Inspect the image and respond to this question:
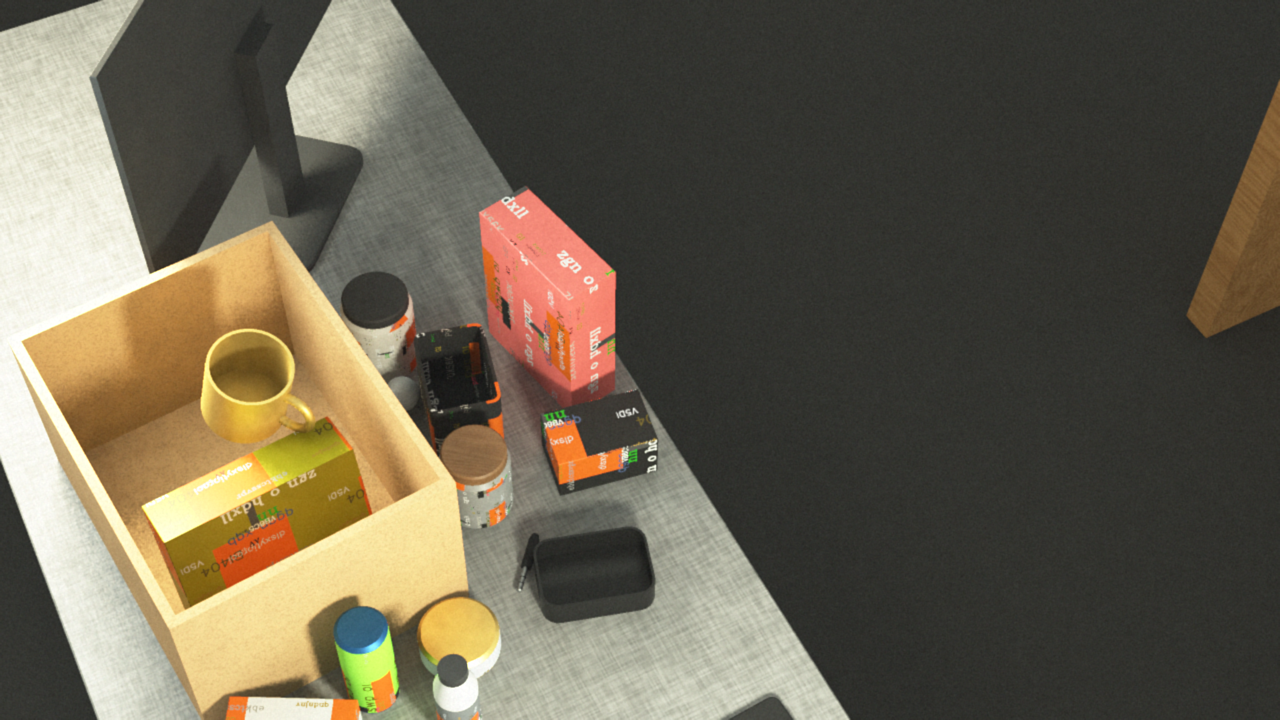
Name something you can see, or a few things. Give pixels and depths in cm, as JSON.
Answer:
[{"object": "ball", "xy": [405, 391], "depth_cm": 209.2}, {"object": "can", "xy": [367, 658], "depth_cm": 179.6}]

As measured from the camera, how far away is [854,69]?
148.55 inches

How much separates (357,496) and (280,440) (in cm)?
9.8

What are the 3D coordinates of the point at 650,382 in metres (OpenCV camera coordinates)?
(0.019, 0.040, 3.286)

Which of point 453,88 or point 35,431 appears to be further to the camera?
point 453,88

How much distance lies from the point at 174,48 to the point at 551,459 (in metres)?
0.592

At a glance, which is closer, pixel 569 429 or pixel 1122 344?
pixel 569 429

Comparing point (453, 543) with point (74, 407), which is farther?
point (74, 407)

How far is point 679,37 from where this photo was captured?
12.544 ft

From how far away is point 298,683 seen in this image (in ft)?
6.230

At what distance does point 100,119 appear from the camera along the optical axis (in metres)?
2.394

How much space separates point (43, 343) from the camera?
75.54 inches

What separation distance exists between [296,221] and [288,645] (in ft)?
2.093

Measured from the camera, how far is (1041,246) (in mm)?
3491

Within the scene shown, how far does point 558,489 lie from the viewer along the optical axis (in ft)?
6.727

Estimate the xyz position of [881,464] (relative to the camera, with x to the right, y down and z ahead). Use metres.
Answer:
(0.415, 0.179, 3.187)

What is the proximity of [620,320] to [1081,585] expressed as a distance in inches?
36.89

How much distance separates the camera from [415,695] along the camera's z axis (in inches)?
74.95
